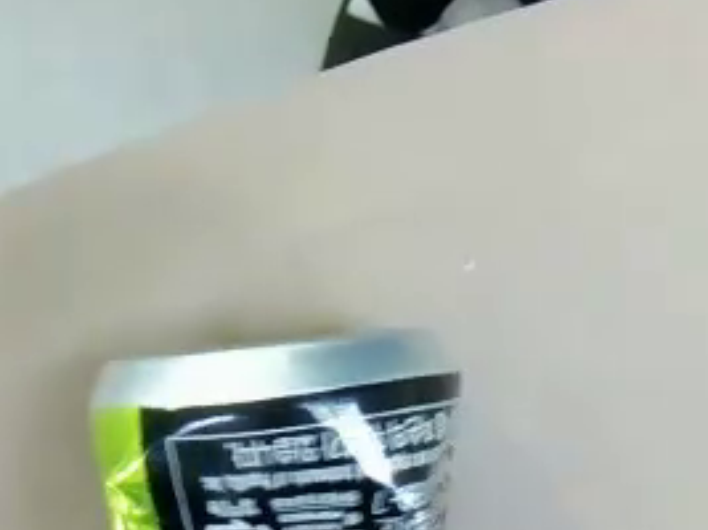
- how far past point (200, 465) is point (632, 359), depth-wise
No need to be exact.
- 2 inches
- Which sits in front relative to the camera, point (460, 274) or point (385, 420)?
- Point (385, 420)
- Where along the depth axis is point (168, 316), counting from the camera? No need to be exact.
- 6 inches
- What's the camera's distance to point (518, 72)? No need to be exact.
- 7 inches
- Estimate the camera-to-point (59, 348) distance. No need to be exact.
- 6 inches
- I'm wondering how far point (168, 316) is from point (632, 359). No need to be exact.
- 3 inches
